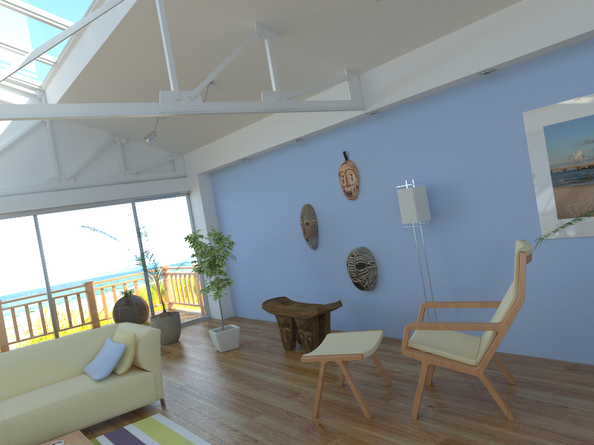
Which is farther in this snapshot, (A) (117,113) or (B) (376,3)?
(B) (376,3)

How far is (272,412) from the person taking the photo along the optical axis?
3756mm

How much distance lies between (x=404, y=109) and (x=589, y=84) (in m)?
1.57

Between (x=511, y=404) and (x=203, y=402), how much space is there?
92.7 inches

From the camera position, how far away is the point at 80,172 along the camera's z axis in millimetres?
7043

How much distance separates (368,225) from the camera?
17.0 ft

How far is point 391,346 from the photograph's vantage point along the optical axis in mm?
4883

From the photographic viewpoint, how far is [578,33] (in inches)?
125

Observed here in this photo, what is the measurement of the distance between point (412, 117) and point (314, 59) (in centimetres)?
101

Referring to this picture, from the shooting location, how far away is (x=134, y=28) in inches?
174

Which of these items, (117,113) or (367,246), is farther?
(367,246)

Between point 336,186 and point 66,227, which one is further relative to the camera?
point 66,227

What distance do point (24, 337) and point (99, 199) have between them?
6.54ft

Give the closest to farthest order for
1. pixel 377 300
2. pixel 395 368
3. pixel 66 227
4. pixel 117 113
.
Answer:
1. pixel 117 113
2. pixel 395 368
3. pixel 377 300
4. pixel 66 227

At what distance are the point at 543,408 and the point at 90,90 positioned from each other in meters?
5.43

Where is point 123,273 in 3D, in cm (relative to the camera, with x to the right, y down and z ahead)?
(-244, 72, 725)

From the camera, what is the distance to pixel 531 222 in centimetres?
382

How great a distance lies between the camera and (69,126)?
23.0 ft

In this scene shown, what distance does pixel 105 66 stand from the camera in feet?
17.2

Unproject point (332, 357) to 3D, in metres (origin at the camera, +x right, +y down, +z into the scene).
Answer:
(0.24, 0.90, 3.43)

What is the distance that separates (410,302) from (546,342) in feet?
4.31

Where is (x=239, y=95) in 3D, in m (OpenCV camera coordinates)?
(-0.61, -1.36, 5.49)

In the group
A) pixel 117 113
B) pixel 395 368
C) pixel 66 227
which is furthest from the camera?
pixel 66 227
